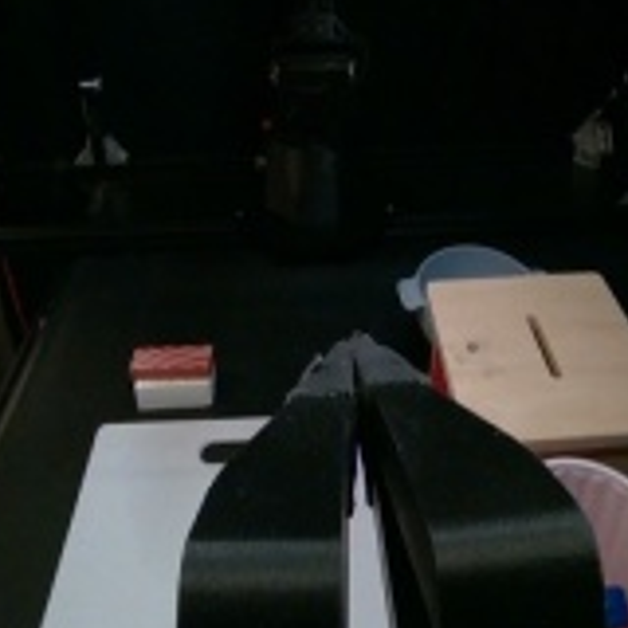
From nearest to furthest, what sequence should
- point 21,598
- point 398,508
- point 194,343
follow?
point 398,508 → point 21,598 → point 194,343

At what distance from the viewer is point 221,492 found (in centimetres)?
8.4

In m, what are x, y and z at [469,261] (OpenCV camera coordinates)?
(0.168, -0.043, 0.663)

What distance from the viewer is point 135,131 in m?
0.897

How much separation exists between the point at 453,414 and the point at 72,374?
571 millimetres

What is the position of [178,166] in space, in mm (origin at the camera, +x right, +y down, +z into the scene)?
(-201, -164, 912)

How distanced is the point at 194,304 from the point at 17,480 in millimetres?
236

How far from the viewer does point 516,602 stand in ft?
0.231

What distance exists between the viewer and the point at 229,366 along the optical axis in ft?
2.018

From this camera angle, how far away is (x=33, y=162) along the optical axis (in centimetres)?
90.1

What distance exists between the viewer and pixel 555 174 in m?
0.879

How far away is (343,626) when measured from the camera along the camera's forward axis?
0.242 ft

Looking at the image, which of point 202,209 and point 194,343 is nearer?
point 194,343

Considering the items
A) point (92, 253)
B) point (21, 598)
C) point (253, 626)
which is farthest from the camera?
point (92, 253)

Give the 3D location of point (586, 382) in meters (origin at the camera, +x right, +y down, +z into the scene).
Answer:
(0.193, 0.036, 0.430)

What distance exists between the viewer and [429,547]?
0.078 metres

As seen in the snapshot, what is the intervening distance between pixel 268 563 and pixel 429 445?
32 millimetres

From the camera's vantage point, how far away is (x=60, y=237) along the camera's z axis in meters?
0.763

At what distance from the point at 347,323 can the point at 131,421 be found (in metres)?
0.233

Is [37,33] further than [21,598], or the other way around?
[37,33]

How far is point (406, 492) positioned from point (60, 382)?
57.5 centimetres

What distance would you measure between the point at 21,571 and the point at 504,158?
0.751 metres

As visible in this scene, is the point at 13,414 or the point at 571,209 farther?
the point at 571,209
